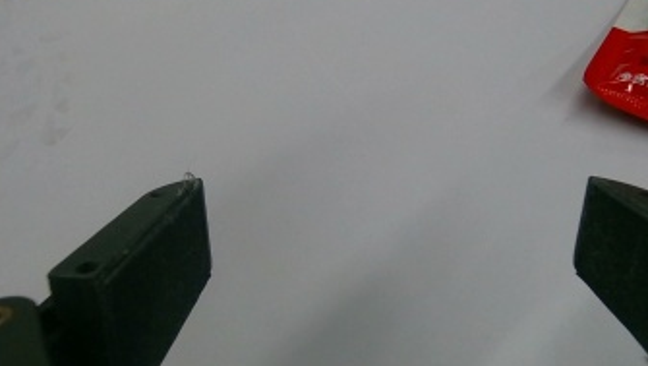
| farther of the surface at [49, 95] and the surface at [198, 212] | surface at [49, 95] |
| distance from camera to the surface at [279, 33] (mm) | 249 |
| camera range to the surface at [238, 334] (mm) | 151 |
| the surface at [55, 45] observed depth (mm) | 264 |
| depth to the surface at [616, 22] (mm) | 217 |
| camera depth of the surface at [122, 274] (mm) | 65 |
